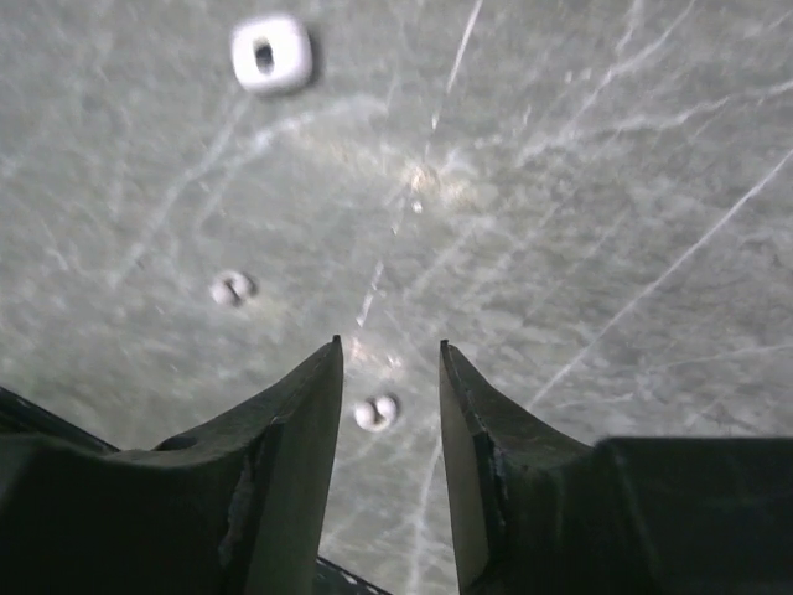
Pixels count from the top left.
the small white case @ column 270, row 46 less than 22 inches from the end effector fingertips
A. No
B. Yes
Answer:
B.
